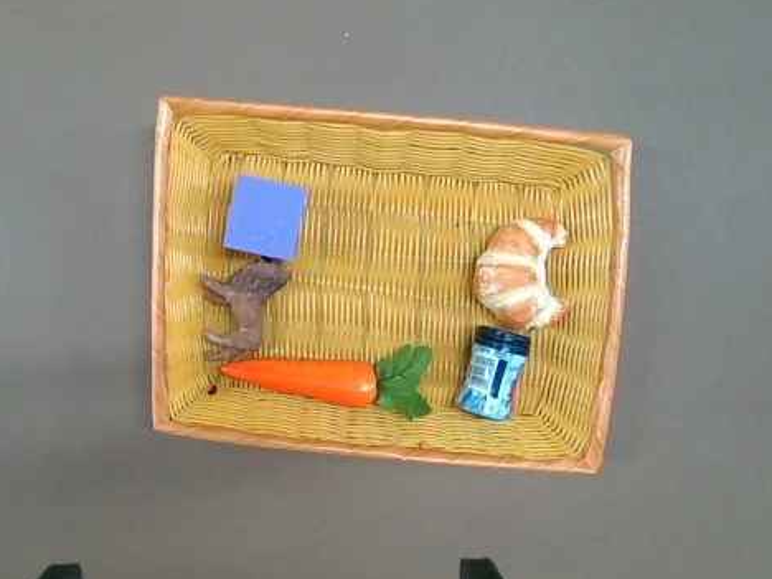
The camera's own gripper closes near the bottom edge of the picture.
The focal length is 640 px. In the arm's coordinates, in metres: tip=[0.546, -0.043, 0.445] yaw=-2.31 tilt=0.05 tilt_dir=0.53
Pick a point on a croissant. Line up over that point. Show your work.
Croissant: pixel (508, 269)
Where the gripper would land: (323, 353)
Offset right in the picture ≈ 0.162 m
Offset up in the picture ≈ 0.076 m
Picture right, in the arm's axes = (cos(yaw), sin(yaw)) = (cos(-2.31), sin(-2.31)) = (-0.674, -0.739)
Picture up, in the arm's axes = (-sin(yaw), cos(yaw)) = (0.739, -0.674)
Move = offset right × picture right + offset up × picture up = 0.162 × (-0.674, -0.739) + 0.076 × (0.739, -0.674) = (-0.053, -0.171) m
Goal = tip + move = (0.546, -0.043) + (-0.053, -0.171) = (0.493, -0.214) m
Length of the move = √((-0.053)² + (-0.171)²) = 0.179 m
Already lined up (within 0.02 m)? 0.179 ≥ 0.02, so no
